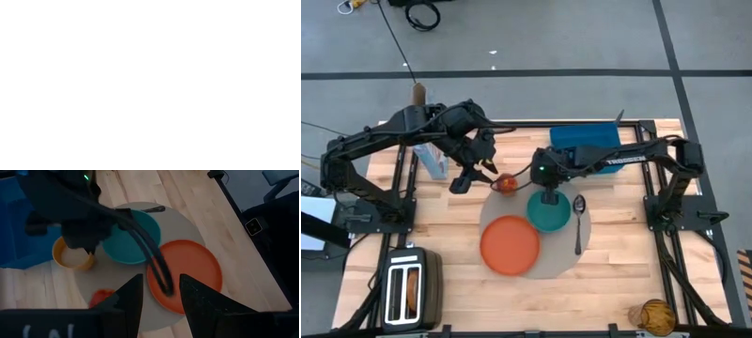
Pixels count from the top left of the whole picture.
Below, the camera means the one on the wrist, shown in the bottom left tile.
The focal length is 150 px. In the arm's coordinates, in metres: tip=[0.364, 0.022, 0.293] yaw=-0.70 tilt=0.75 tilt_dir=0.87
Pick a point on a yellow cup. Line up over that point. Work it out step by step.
Yellow cup: at (70, 259)
Spot straight below the gripper: (154, 308)
Offset right in the picture ≈ -0.202 m
Offset up in the picture ≈ 0.108 m
Picture right, in the arm's axes = (cos(yaw), sin(yaw)) = (cos(-0.70), sin(-0.70)) = (0.765, -0.644)
Picture up, in the arm's axes = (-sin(yaw), cos(yaw)) = (0.644, 0.765)
Move = offset right × picture right + offset up × picture up = -0.202 × (0.765, -0.644) + 0.108 × (0.644, 0.765) = (-0.085, 0.213) m
New position = tip + move = (0.364, 0.022) + (-0.085, 0.213) = (0.279, 0.235) m
Length of the move = √((-0.085)² + 0.213²) = 0.229 m
Already lined up (within 0.02 m)? 0.229 ≥ 0.02, so no
